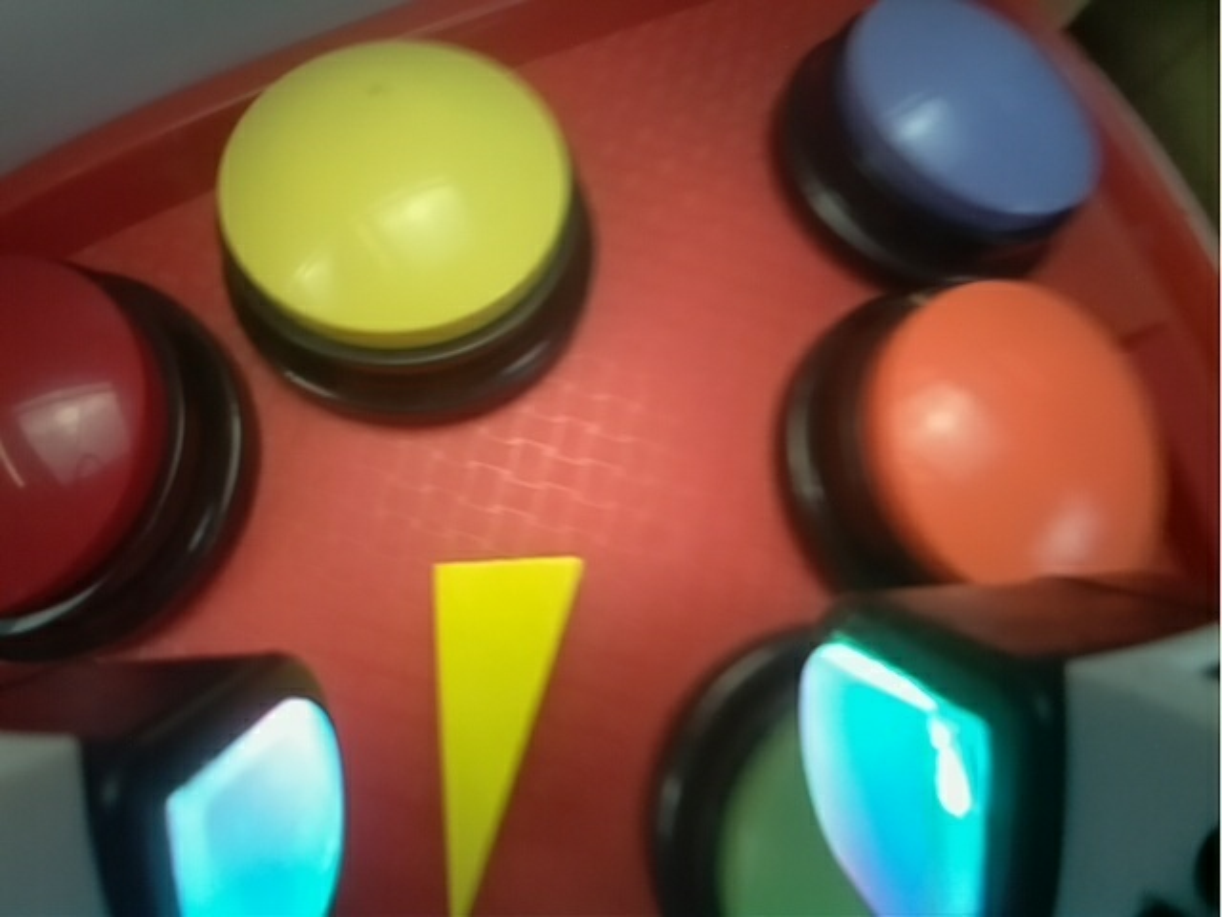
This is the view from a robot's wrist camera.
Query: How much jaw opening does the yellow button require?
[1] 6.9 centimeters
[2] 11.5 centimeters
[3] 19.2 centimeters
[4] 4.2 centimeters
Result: 1
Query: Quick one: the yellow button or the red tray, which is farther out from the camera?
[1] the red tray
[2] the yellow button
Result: 1
